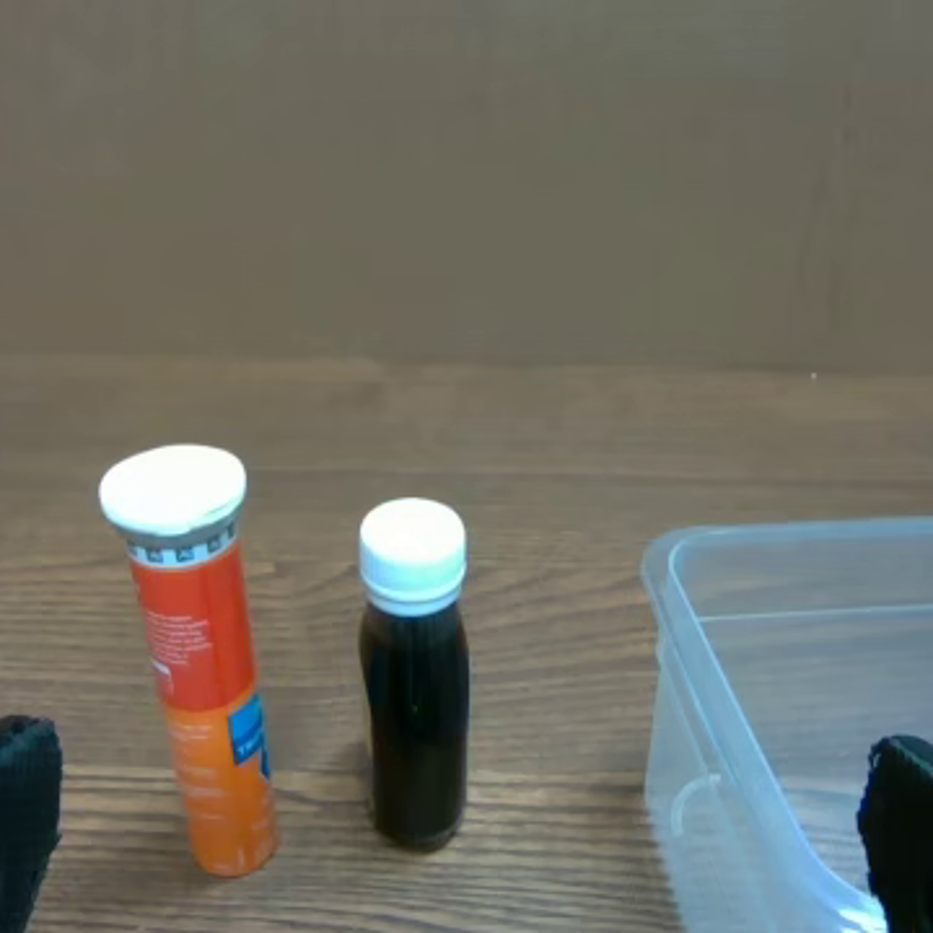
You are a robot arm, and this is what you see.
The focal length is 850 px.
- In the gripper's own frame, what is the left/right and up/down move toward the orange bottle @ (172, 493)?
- left: 6.7 cm and down: 2.0 cm
